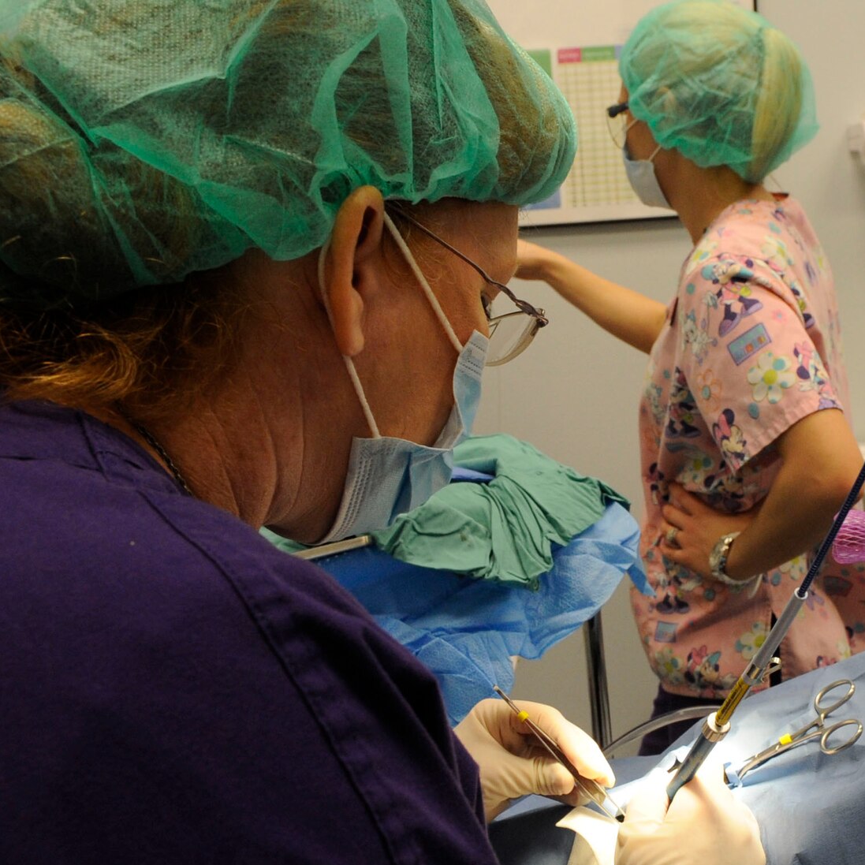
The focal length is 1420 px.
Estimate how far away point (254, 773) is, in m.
0.602
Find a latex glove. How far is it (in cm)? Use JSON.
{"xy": [524, 755], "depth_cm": 111.6}
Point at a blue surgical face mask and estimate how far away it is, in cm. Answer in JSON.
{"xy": [397, 457], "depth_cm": 86.6}
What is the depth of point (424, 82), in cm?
77.8
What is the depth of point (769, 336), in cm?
126.4
